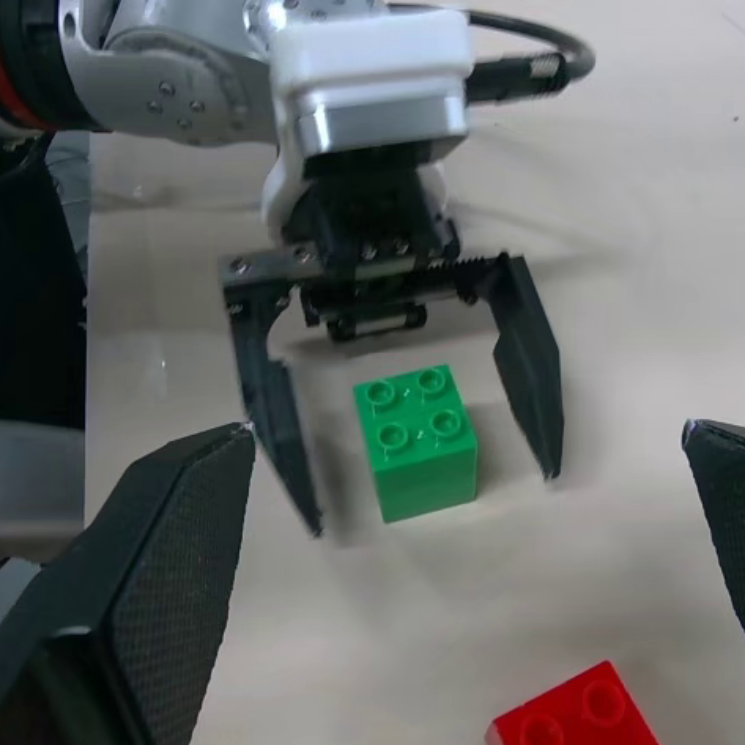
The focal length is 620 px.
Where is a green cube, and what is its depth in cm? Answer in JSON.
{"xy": [413, 416], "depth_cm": 18.2}
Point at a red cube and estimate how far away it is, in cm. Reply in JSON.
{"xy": [585, 717], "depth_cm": 13.5}
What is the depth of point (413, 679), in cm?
17.4
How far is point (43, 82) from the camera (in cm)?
22.0
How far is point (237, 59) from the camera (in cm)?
19.3
